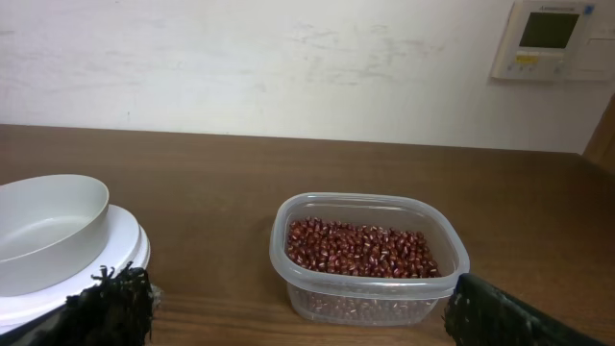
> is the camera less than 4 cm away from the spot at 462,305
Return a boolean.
false
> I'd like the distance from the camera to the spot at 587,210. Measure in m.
0.462
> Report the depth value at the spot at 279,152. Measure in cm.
57.4
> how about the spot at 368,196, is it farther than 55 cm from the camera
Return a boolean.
false
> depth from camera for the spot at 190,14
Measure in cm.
52.5
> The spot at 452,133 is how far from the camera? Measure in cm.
62.9
